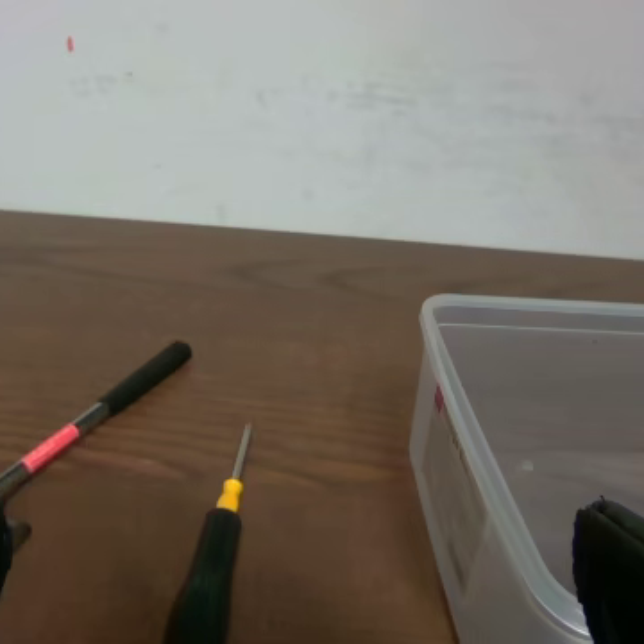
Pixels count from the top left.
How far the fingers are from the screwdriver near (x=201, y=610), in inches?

7

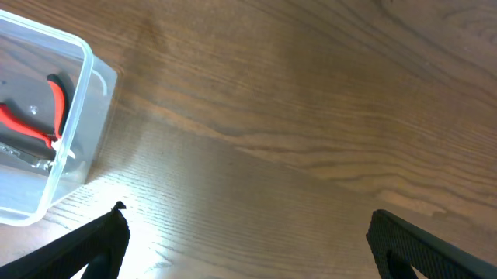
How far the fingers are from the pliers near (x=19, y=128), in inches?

14

